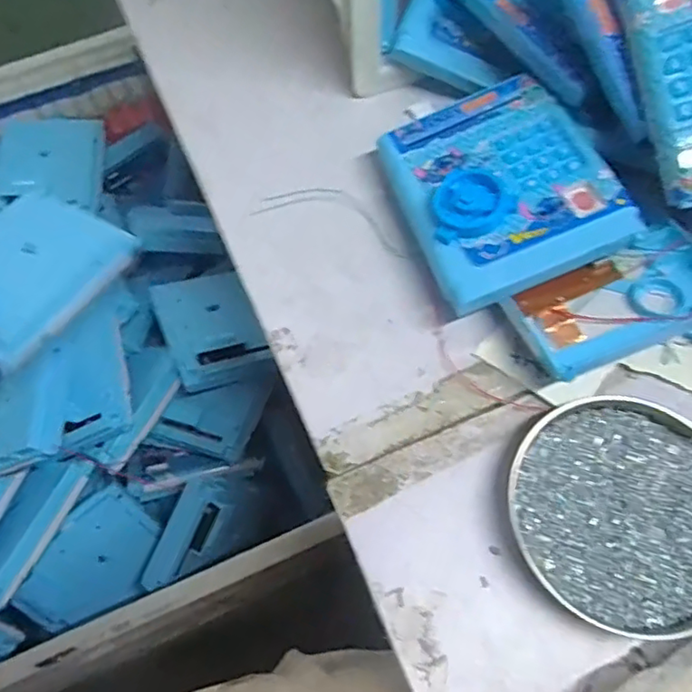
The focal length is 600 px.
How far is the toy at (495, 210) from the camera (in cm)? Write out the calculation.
Edge pixels: (413, 236), (596, 152)
Actual span ≈ 14.1 cm
Span in the image = sqrt((596 - 413)^2 + (236 - 152)^2) = 201 px
Distance from the camera = focal length * actual span / span in the image = 600 * 14.1 / 201 = 42.1 cm
